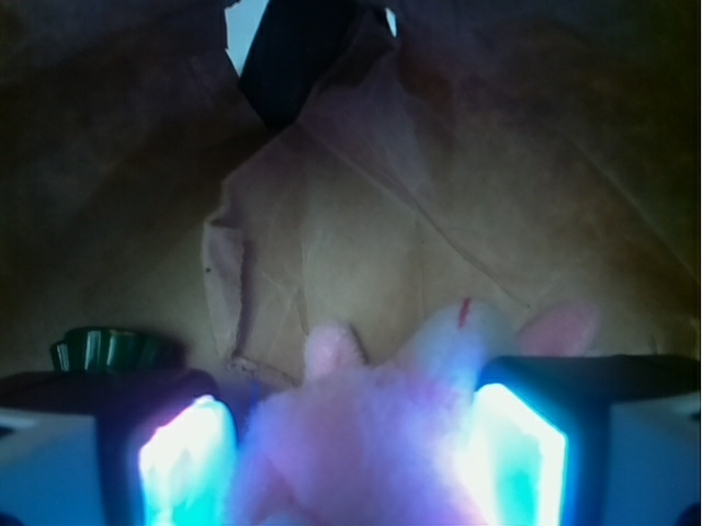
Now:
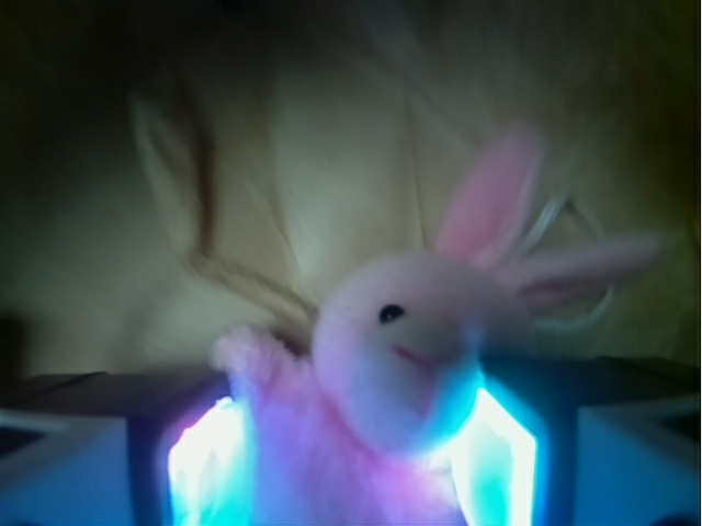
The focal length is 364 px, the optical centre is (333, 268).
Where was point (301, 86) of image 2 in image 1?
[329, 206]
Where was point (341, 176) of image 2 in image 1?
[359, 287]
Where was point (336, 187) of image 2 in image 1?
[354, 297]
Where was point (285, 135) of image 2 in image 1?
[314, 248]
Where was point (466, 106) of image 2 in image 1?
[465, 235]
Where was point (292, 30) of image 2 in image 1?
[325, 159]
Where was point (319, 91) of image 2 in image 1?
[345, 212]
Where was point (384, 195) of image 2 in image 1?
[394, 305]
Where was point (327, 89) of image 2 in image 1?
[351, 211]
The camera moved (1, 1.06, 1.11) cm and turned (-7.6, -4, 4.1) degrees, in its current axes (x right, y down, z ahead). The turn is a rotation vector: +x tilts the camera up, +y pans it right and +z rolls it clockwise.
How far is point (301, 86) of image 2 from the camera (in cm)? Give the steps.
In image 1: (329, 206)
Lens distortion: small
Without the rotation = (329, 206) rotated by (7.6, 4, -4.1) degrees = (348, 154)
Shift in y = 154 - 86 = 68 px
Pixels from centre = 154 - 268 = -114 px
Depth = (focal length * move down - pixels from centre * move ahead) / shift = (364 * 1.06 - (-114) * 1.11) / 68 = (385.84 - (-126.54)) / 68 = 512.38 / 68 = 7.5 cm
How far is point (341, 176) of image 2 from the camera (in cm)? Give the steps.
In image 1: (359, 287)
Lens distortion: small
Without the rotation = (359, 287) rotated by (7.6, 4, -4.1) degrees = (384, 236)
Shift in y = 236 - 176 = 60 px
Pixels from centre = 236 - 268 = -32 px
Depth = (focal length * move down - pixels from centre * move ahead) / shift = (364 * 1.06 - (-32) * 1.11) / 60 = (385.84 - (-35.52)) / 60 = 421.36 / 60 = 7.0 cm
